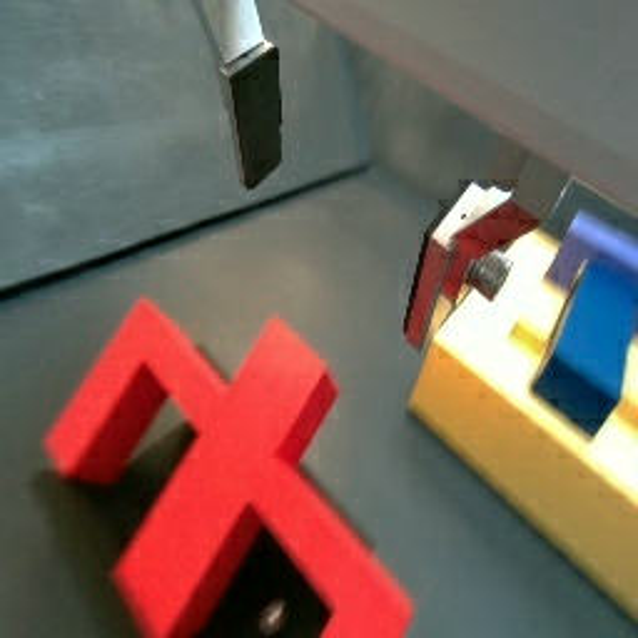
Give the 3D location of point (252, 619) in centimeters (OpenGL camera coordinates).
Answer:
(-2.7, -10.2, -17.5)

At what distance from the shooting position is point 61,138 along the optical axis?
0.988 feet

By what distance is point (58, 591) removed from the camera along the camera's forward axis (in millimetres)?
172

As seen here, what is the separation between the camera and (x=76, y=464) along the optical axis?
172mm

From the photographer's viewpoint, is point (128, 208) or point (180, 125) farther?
point (180, 125)

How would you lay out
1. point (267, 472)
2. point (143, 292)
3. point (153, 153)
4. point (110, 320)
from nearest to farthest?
point (267, 472) < point (110, 320) < point (143, 292) < point (153, 153)

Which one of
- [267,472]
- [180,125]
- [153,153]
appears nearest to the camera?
[267,472]

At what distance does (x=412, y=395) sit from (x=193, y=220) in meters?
0.23

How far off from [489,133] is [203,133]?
1.107ft

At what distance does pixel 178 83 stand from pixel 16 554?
1.070ft

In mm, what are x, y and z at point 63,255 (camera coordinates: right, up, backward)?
(-186, 35, -289)

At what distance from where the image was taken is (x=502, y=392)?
0.777ft

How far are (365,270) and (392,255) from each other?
0.164 ft

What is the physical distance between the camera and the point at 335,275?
380 mm

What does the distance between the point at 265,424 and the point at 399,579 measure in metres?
0.11

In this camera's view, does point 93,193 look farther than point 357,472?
Yes

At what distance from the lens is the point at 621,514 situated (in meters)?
0.21

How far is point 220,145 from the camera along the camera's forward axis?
402 mm

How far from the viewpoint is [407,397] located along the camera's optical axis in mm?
297

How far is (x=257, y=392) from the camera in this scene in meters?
0.16

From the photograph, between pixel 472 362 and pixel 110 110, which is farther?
pixel 110 110

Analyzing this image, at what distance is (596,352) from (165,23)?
42.1cm

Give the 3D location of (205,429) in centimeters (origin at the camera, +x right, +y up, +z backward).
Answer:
(-4.4, -3.4, -15.9)
